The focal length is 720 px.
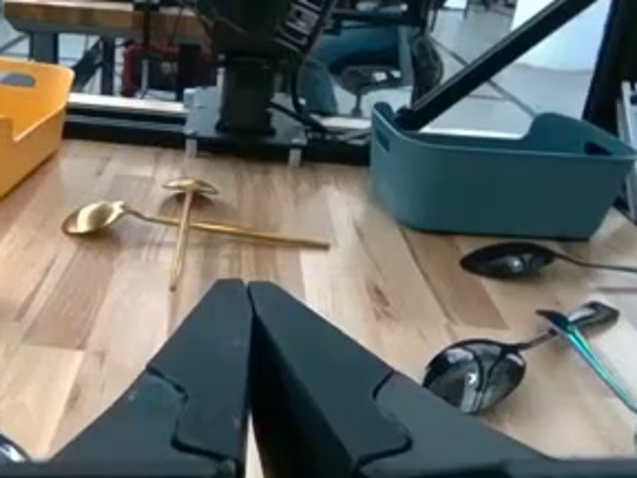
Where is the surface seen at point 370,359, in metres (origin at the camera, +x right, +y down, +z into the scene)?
(0.005, 0.013, 0.081)

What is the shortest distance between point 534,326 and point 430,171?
0.501 feet

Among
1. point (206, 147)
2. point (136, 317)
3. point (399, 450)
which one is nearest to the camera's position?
point (399, 450)

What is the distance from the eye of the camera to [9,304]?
433 millimetres

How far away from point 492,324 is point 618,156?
0.785 ft

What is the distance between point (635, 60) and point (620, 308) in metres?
0.312

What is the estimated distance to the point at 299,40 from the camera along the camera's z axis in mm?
595

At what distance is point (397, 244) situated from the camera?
0.605m

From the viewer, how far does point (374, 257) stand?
0.577m

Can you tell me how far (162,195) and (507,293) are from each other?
29.2cm

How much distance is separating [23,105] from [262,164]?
25.6 cm

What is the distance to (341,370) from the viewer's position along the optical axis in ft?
0.253

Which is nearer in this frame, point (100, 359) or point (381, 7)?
point (100, 359)

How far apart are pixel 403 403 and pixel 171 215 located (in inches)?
21.14

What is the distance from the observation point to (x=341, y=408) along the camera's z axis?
0.069 meters

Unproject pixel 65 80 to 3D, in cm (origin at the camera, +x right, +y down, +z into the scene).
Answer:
(-25.1, -15.7, 67.5)

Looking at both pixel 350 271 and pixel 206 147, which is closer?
pixel 350 271

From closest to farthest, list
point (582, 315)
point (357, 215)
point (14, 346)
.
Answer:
1. point (14, 346)
2. point (582, 315)
3. point (357, 215)

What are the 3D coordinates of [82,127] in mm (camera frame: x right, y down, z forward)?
(-254, -120, 739)

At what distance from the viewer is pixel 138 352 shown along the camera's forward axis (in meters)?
0.411

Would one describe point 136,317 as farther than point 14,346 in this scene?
Yes

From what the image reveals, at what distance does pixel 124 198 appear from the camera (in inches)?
24.05

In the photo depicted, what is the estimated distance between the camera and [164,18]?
158.9 centimetres
